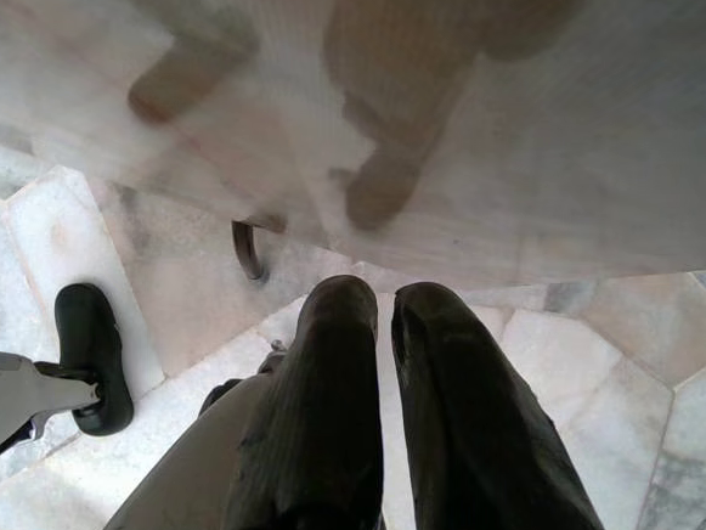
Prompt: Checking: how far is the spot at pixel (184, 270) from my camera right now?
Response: 24.8 inches.

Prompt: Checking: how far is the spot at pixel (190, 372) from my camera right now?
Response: 25.1 inches.

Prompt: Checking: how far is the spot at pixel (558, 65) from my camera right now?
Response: 3.2 inches.

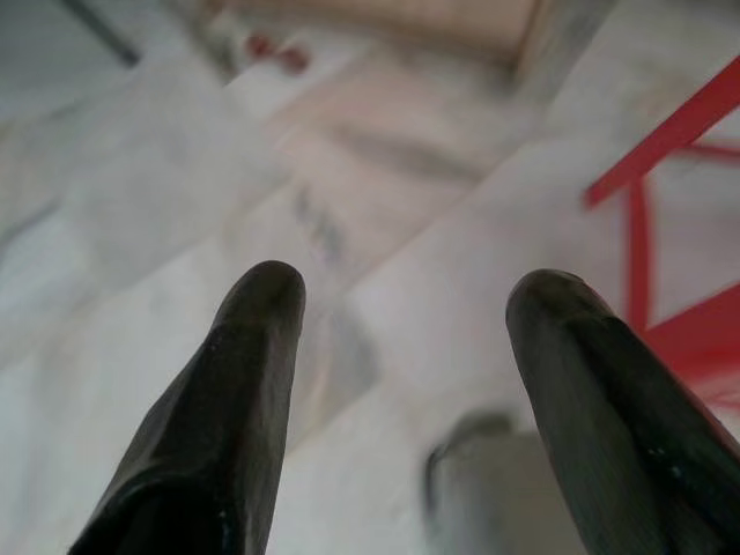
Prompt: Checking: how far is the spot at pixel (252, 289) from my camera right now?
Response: 3.5 inches.

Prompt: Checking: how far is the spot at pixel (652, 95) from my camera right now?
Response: 31.1 inches.

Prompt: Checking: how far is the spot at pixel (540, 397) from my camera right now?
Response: 3.6 inches.

